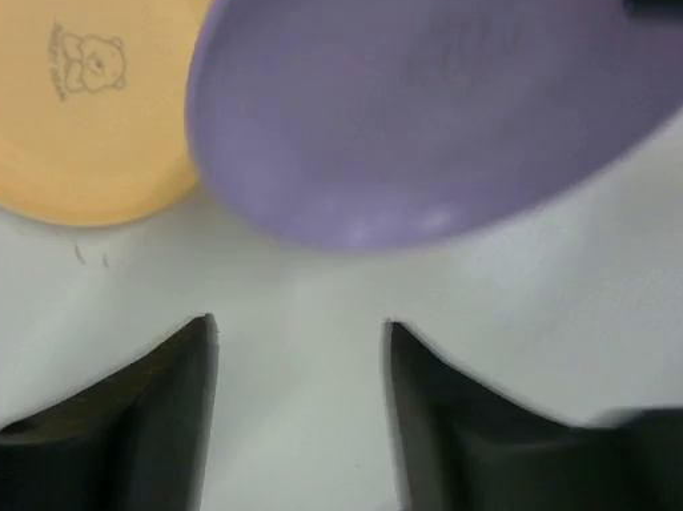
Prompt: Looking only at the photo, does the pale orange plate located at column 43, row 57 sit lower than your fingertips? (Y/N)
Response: N

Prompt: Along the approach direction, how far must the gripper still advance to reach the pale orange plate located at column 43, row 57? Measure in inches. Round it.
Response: Approx. 8 in

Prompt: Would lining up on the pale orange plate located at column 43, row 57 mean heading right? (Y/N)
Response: N

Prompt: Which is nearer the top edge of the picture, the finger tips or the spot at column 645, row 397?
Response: The finger tips

